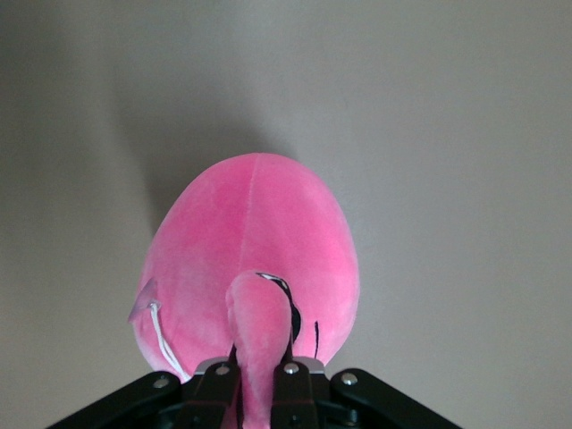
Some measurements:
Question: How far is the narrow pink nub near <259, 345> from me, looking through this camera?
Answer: 12.6 centimetres.

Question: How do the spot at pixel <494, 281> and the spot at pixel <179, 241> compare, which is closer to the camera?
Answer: The spot at pixel <179, 241>.

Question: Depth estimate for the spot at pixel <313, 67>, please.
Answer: 34.6 centimetres.

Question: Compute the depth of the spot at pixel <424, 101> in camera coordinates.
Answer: 35.4 centimetres.

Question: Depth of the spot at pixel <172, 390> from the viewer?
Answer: 10.8 centimetres.

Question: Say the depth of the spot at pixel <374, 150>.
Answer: 35.6 centimetres.

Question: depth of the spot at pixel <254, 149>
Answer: 34.9 centimetres.

